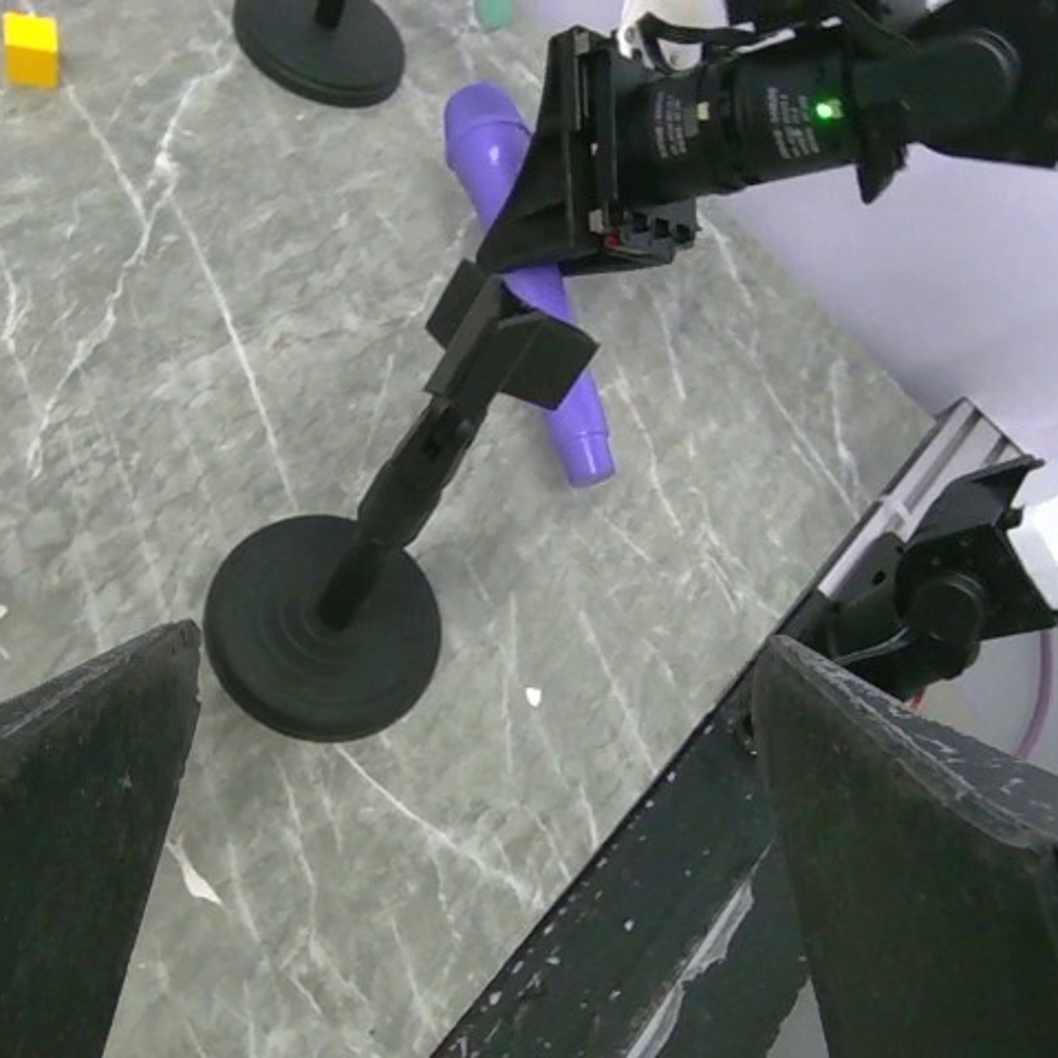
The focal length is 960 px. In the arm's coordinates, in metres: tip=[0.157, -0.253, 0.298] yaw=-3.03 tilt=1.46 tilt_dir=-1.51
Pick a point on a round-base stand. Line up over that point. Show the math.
Round-base stand: at (325, 682)
Spot straight below the gripper: (200, 933)
Offset right in the picture: about 0.033 m
Offset up in the picture: about 0.105 m
Picture right, in the arm's axes = (cos(yaw), sin(yaw)) = (cos(-3.03), sin(-3.03)) = (-0.994, -0.111)
Picture up, in the arm's axes = (-sin(yaw), cos(yaw)) = (0.111, -0.994)
Move = offset right * picture right + offset up * picture up = 0.033 * (-0.994, -0.111) + 0.105 * (0.111, -0.994) = (-0.021, -0.108) m
New position = tip + move = (0.157, -0.253) + (-0.021, -0.108) = (0.136, -0.361) m
Distance to move = sqrt((-0.021)^2 + (-0.108)^2) = 0.110 m
Lined up before the move (within 0.02 m)? 0.110 >= 0.02, so no
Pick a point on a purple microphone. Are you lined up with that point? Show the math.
Purple microphone: at (486, 133)
Spot straight below the gripper: (200, 933)
Offset right in the picture: about 0.065 m
Offset up in the picture: about 0.401 m
Picture right, in the arm's axes = (cos(yaw), sin(yaw)) = (cos(-3.03), sin(-3.03)) = (-0.994, -0.111)
Picture up, in the arm's axes = (-sin(yaw), cos(yaw)) = (0.111, -0.994)
Move = offset right * picture right + offset up * picture up = 0.065 * (-0.994, -0.111) + 0.401 * (0.111, -0.994) = (-0.020, -0.406) m
New position = tip + move = (0.157, -0.253) + (-0.020, -0.406) = (0.137, -0.659) m
Distance to move = sqrt((-0.020)^2 + (-0.406)^2) = 0.406 m
Lined up (within 0.02 m)? 0.406 >= 0.02, so no
